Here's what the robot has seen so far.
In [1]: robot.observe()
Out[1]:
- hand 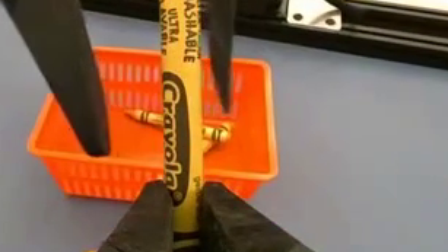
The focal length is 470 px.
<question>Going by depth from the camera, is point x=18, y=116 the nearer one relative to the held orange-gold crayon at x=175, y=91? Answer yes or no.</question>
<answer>no</answer>
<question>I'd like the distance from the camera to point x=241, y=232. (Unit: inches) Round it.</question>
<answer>3 inches</answer>
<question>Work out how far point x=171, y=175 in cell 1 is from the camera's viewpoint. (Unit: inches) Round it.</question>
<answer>4 inches</answer>
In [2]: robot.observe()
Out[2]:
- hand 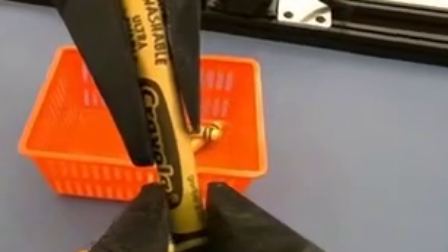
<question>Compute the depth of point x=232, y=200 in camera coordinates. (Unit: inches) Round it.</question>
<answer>4 inches</answer>
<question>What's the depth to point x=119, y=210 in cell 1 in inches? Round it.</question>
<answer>13 inches</answer>
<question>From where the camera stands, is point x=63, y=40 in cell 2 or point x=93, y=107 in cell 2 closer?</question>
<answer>point x=93, y=107 in cell 2</answer>
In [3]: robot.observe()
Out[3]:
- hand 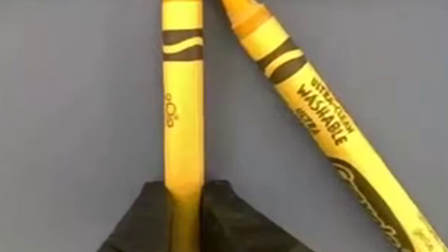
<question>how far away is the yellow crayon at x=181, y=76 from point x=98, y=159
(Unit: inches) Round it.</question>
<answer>1 inch</answer>
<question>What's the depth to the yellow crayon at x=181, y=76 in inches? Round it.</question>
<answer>4 inches</answer>
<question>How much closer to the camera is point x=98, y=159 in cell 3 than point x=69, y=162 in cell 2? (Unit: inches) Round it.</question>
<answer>7 inches</answer>
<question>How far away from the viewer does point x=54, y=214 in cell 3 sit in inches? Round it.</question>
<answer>4 inches</answer>
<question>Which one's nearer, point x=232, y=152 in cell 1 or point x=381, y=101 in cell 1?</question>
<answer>point x=232, y=152 in cell 1</answer>
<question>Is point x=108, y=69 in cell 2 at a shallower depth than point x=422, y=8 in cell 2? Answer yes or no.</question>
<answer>yes</answer>
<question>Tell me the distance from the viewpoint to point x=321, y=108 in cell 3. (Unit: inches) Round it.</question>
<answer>4 inches</answer>
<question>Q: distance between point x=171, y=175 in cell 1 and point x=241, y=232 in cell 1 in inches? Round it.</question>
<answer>1 inch</answer>
